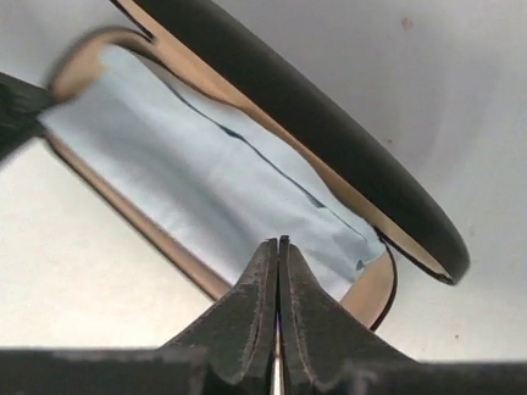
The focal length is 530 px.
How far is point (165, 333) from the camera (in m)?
0.229
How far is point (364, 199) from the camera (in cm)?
14.4
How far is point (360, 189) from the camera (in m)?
0.143
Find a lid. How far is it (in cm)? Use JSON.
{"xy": [204, 45], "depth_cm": 14.5}
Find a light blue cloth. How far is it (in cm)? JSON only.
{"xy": [211, 176], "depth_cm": 20.9}
